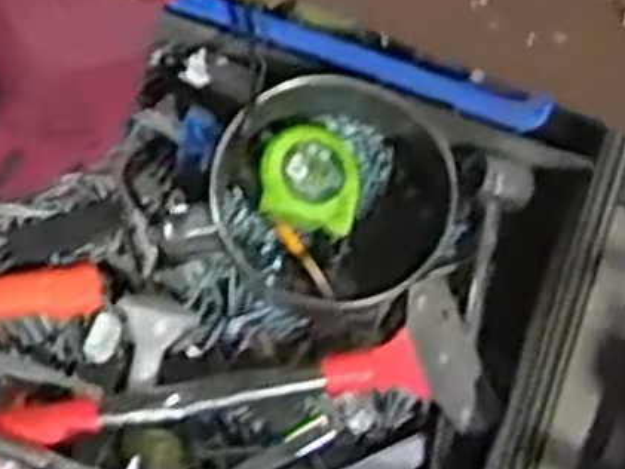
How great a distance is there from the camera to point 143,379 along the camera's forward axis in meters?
0.72

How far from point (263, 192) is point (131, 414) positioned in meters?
0.16

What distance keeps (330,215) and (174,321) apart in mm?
118

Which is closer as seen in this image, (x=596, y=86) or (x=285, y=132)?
(x=596, y=86)

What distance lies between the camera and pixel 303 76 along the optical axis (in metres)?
0.70

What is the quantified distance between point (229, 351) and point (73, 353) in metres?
0.10

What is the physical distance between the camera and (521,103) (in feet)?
2.25

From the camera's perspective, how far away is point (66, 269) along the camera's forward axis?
738 mm

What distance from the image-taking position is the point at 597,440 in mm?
1245

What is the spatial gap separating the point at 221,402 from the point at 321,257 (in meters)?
0.11

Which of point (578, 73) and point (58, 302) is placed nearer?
point (578, 73)

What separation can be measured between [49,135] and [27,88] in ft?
0.12

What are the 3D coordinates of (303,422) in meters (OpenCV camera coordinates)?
(-0.006, 0.122, 0.747)

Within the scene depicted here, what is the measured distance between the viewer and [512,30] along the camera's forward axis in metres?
0.23

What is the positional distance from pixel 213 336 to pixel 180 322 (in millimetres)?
41

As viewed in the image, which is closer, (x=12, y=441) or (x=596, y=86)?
(x=596, y=86)

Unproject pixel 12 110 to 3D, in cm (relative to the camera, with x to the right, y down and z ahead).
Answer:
(-15.0, -6.2, 55.6)

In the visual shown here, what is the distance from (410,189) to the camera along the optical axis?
748 millimetres

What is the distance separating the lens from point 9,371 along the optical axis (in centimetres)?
73.0

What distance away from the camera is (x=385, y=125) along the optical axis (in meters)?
0.74

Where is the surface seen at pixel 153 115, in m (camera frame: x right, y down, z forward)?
(-0.105, -0.079, 0.736)
